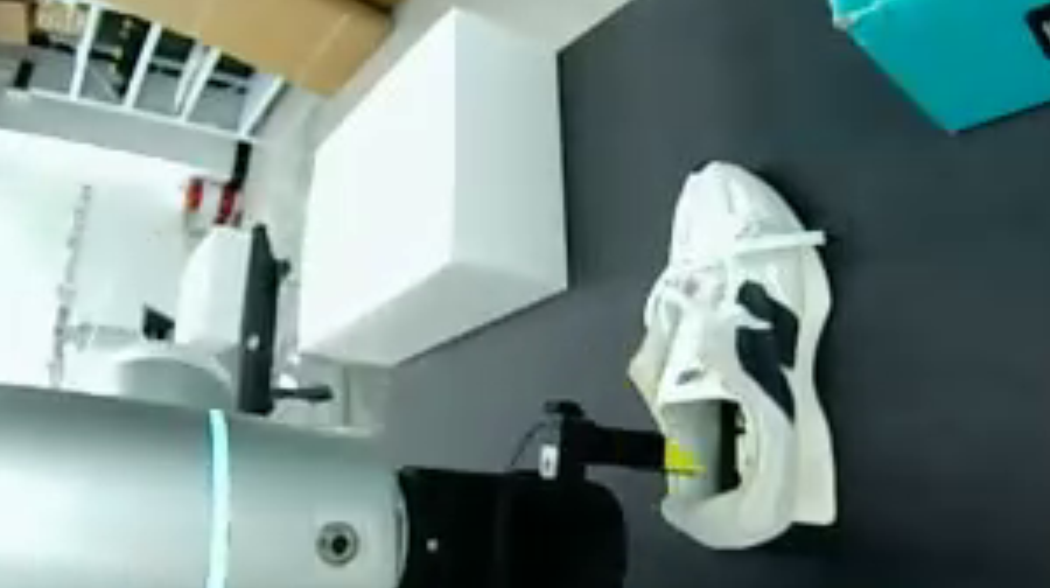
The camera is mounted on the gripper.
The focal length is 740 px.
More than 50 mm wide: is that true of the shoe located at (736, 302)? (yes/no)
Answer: yes
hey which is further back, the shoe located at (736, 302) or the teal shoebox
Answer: the shoe
